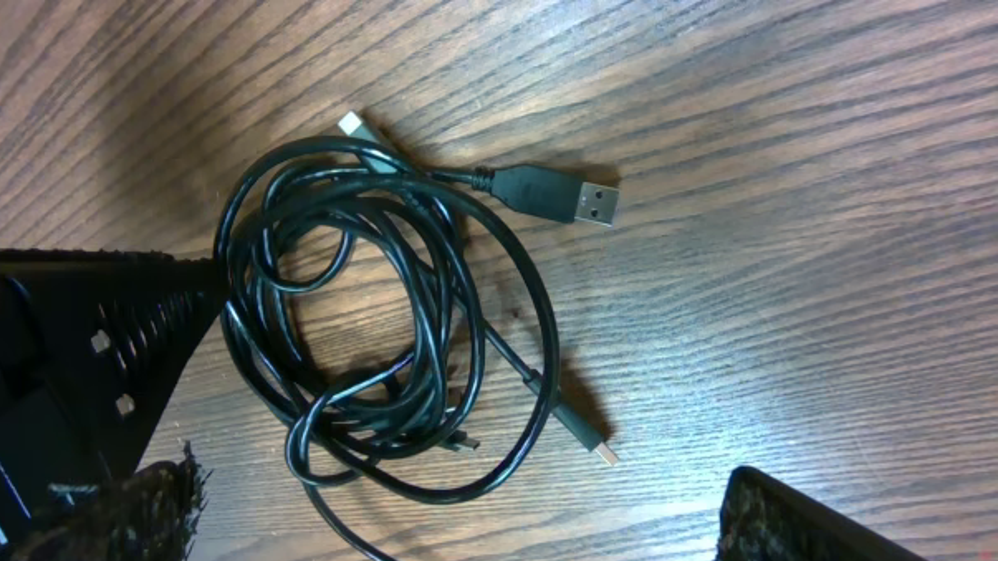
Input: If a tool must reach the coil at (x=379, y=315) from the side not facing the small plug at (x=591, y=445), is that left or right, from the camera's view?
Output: Left.
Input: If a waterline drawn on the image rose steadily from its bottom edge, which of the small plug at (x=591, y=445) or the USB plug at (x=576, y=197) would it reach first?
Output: The small plug.
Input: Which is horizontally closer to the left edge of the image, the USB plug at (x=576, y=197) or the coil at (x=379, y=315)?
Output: The coil.
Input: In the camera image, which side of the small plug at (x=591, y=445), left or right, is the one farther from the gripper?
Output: Right.
